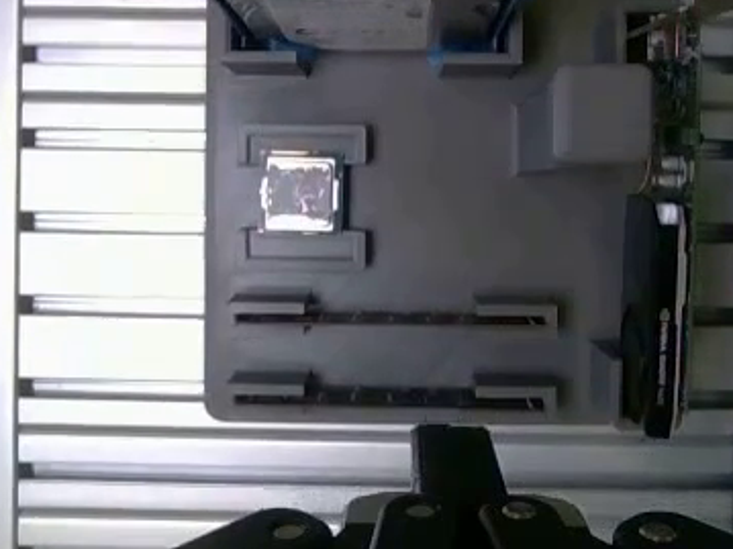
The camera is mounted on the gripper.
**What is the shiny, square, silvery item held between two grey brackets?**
A computer processor (CPU)

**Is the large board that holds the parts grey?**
Yes, it is grey.

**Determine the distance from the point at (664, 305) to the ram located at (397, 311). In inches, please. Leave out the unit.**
4.8

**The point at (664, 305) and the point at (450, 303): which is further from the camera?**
point at (450, 303)

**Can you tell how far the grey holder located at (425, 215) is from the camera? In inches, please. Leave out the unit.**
14.5

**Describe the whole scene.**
A grey fixture holding computer parts, including a shiny processor chip and two long thin memory sticks, sits on a pale slatted surface. Part of a circuit board and a black component are visible on the right, and a large metallic object is at the top. The black gripper reaches in from the bottom edge.

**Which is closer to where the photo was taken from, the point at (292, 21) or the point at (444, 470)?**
point at (444, 470)

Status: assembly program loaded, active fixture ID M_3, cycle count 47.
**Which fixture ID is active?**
The active fixture ID is M_3.

